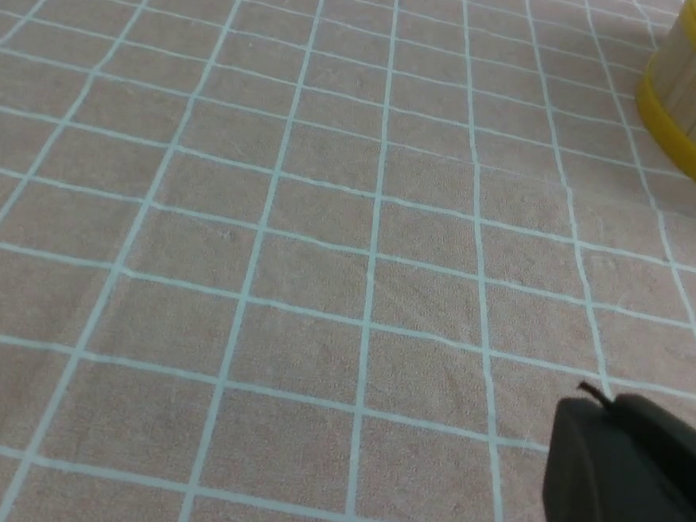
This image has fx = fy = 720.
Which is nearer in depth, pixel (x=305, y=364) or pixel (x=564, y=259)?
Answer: pixel (x=305, y=364)
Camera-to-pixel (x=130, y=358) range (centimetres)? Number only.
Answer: 24.2
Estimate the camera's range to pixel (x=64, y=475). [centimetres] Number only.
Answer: 20.9
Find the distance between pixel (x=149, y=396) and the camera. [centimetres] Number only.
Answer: 23.4
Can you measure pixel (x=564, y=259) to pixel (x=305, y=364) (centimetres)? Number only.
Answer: 14.7
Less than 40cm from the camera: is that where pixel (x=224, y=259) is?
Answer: Yes
